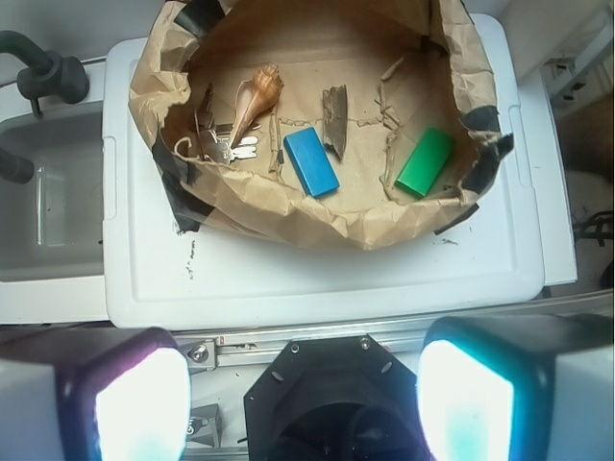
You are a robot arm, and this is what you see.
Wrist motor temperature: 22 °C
(1) I want to know how far pixel (276,111) is from the camera.
Solution: Approximately 32.1 cm.
(2) Looking at this photo, what's the depth of the spot at (335,119)?
Solution: Approximately 32.0 cm.
(3) What's the straight distance from the spot at (335,119) over to pixel (276,111)?
Solution: Approximately 6.1 cm.
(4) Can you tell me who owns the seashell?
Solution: I can't tell who owns the seashell from what I see.
(5) depth of pixel (339,45)
Solution: Approximately 32.2 cm.
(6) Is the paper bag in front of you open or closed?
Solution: It's open.
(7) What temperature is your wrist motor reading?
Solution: My wrist motor is reading 22 °C.
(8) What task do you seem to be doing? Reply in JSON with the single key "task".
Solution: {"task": "picking objects out of a paper bag or sorting them into it"}
